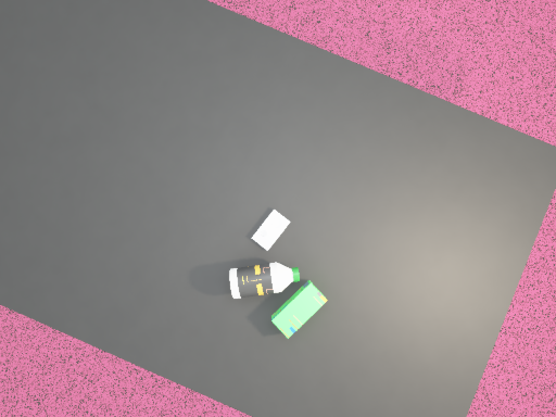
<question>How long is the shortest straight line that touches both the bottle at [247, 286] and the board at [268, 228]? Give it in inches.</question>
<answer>1.1 inches</answer>
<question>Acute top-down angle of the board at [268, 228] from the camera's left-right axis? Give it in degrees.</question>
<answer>52 degrees</answer>
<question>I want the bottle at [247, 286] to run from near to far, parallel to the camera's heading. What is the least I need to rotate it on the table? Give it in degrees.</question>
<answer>81 degrees</answer>
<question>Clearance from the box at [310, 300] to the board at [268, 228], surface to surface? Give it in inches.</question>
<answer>4.3 inches</answer>
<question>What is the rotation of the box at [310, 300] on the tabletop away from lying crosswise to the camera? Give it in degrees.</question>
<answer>43 degrees</answer>
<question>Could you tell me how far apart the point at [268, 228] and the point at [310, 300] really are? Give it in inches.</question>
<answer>7.0 inches</answer>
